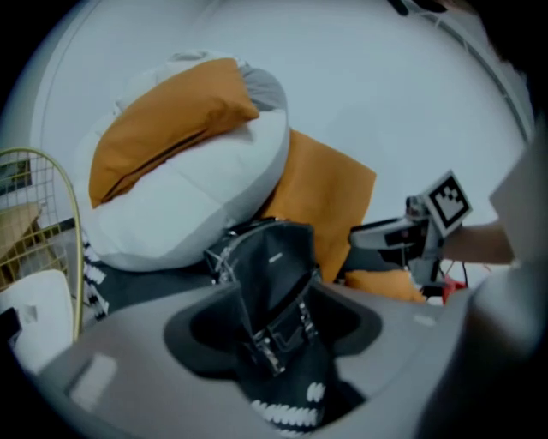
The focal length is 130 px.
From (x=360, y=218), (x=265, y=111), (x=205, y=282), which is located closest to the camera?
(x=265, y=111)

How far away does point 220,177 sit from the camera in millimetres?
201

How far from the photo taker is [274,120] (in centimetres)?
24.1

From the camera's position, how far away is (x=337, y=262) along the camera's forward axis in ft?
1.348

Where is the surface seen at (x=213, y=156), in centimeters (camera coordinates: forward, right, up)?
(19.2, -10.2, 10.7)

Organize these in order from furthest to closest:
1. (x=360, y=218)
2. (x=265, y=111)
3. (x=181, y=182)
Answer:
(x=360, y=218), (x=265, y=111), (x=181, y=182)

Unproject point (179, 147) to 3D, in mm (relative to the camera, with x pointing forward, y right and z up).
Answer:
(180, -167, 127)

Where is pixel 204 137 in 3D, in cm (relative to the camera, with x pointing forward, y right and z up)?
(18.4, -12.0, 14.2)

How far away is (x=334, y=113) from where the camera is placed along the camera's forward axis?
418 mm

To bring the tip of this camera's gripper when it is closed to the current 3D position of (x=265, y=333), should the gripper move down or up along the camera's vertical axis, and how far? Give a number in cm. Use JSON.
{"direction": "down", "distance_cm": 13.2}

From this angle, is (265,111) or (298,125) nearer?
(265,111)

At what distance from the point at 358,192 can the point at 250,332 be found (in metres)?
0.474

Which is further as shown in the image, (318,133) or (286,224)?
(318,133)

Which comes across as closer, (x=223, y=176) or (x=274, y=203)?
(x=223, y=176)

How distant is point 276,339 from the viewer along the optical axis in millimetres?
172

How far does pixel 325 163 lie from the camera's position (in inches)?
14.20

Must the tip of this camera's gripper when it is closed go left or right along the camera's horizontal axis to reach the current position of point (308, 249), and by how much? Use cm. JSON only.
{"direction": "right", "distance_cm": 7.5}

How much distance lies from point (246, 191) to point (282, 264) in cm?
16.1

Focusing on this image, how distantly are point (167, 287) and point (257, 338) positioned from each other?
275 mm

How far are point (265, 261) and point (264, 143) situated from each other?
220 millimetres

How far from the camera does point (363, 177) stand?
391 mm

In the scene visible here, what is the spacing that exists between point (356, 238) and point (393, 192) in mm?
503

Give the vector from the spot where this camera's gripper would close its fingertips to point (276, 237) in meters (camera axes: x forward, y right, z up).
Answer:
(0.144, -0.004, 0.018)

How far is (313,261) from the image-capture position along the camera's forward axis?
1.043ft

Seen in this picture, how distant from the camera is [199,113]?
0.153m

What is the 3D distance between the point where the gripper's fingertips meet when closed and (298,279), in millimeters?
188

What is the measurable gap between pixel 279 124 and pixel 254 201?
7.09 inches
